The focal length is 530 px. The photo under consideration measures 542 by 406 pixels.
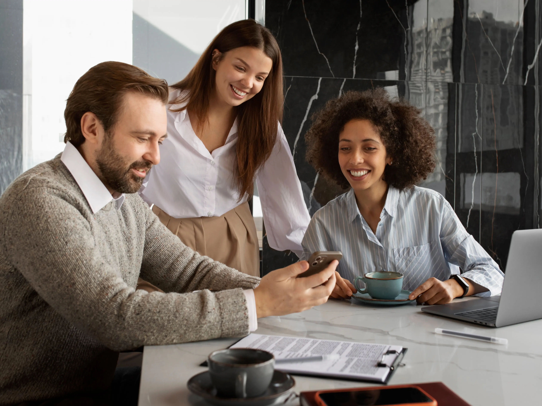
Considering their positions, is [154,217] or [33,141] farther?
[33,141]

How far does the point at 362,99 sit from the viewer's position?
211cm

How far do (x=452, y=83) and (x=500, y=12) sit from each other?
564mm

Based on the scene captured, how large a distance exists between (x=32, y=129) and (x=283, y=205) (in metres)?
1.65

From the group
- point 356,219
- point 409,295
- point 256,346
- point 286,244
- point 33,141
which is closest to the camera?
point 256,346

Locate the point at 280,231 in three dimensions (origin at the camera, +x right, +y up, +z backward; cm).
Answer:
(4, -13, -232)

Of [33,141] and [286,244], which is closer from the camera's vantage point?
[286,244]

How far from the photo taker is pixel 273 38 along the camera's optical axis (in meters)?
2.01

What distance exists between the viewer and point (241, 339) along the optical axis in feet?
3.62

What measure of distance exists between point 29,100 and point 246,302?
2.44 metres

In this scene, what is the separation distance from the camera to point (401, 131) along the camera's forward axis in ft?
6.90

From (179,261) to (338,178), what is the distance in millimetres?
1042

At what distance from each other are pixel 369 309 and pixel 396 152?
2.78 ft

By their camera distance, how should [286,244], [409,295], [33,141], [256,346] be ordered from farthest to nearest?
[33,141] > [286,244] > [409,295] > [256,346]

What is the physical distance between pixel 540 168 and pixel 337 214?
7.36 feet

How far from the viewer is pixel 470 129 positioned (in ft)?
11.1

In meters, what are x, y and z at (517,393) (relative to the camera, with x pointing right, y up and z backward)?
(0.39, -0.30, -0.83)

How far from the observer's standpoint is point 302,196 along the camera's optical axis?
2258mm

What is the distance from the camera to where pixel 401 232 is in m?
1.85

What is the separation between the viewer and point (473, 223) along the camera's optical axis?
11.3ft

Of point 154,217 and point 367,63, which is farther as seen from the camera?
point 367,63

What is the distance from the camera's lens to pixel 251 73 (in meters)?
1.96

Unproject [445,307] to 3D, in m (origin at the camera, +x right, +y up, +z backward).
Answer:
(0.47, -0.28, -1.39)
